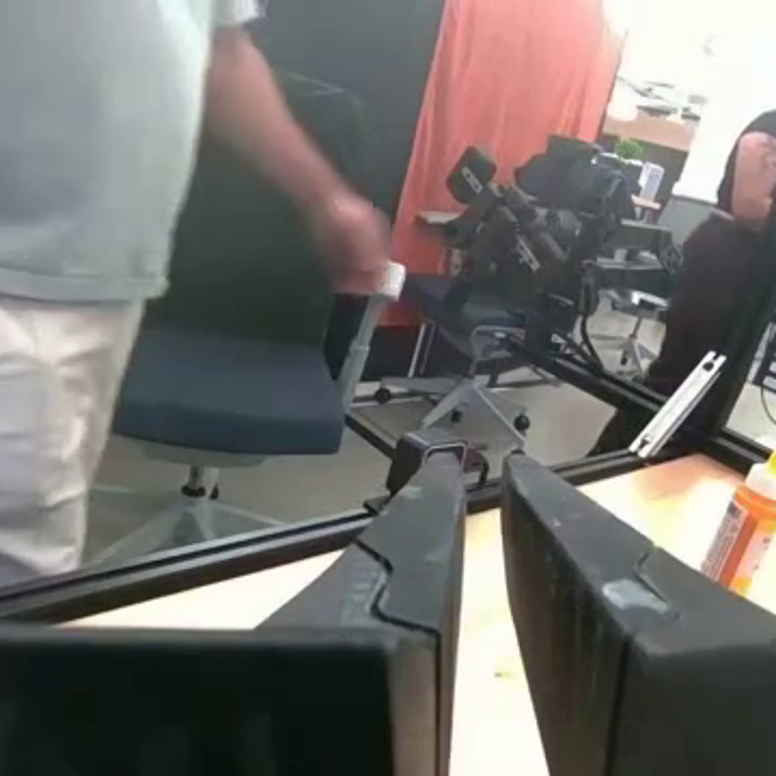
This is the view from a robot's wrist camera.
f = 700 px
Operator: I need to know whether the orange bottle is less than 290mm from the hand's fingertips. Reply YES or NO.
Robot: NO
